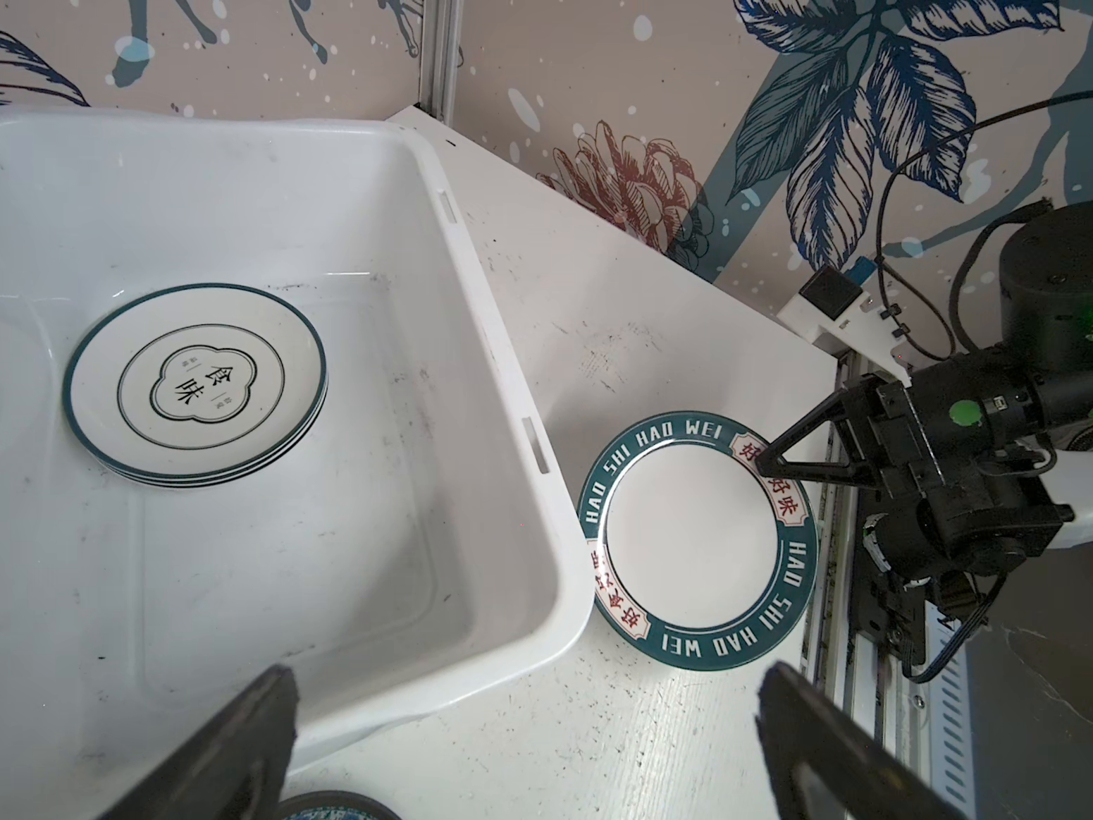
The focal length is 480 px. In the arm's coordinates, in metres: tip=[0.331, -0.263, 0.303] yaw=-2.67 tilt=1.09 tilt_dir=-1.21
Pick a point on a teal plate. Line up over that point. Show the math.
Teal plate: at (334, 818)
Going straight down, the gripper lands at: (432, 747)
Error right in the image ≈ -0.055 m
Error up in the image ≈ -0.034 m
Image right, in the arm's axes = (cos(yaw), sin(yaw)) = (cos(-2.67), sin(-2.67)) = (-0.891, -0.454)
Image up, in the arm's axes = (-sin(yaw), cos(yaw)) = (0.454, -0.891)
Move = error right × image right + error up × image up = -0.055 × (-0.891, -0.454) + (-0.034) × (0.454, -0.891) = (0.034, 0.055) m
Goal = tip + move = (0.331, -0.263) + (0.034, 0.055) = (0.365, -0.208) m
Distance to move = √(0.034² + 0.055²) = 0.065 m
Lined up to begin with (within 0.02 m)? 0.065 ≥ 0.02, so no
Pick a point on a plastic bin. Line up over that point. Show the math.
Plastic bin: at (71, 606)
Going straight down, the gripper lands at: (432, 747)
Error right in the image ≈ -0.240 m
Error up in the image ≈ 0.072 m
Image right, in the arm's axes = (cos(yaw), sin(yaw)) = (cos(-2.67), sin(-2.67)) = (-0.891, -0.454)
Image up, in the arm's axes = (-sin(yaw), cos(yaw)) = (0.454, -0.891)
Move = error right × image right + error up × image up = -0.240 × (-0.891, -0.454) + 0.072 × (0.454, -0.891) = (0.247, 0.045) m
Goal = tip + move = (0.331, -0.263) + (0.247, 0.045) = (0.578, -0.218) m
Distance to move = √(0.247² + 0.045²) = 0.251 m
Lined up to begin with (within 0.02 m)? 0.251 ≥ 0.02, so no
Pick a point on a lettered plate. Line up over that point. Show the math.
Lettered plate: at (700, 533)
Going straight down, the gripper lands at: (432, 747)
Error right in the image ≈ 0.192 m
Error up in the image ≈ 0.130 m
Image right, in the arm's axes = (cos(yaw), sin(yaw)) = (cos(-2.67), sin(-2.67)) = (-0.891, -0.454)
Image up, in the arm's axes = (-sin(yaw), cos(yaw)) = (0.454, -0.891)
Move = error right × image right + error up × image up = 0.192 × (-0.891, -0.454) + 0.130 × (0.454, -0.891) = (-0.112, -0.203) m
Goal = tip + move = (0.331, -0.263) + (-0.112, -0.203) = (0.219, -0.466) m
Distance to move = √((-0.112)² + (-0.203)²) = 0.232 m
Lined up to begin with (within 0.02 m)? 0.232 ≥ 0.02, so no
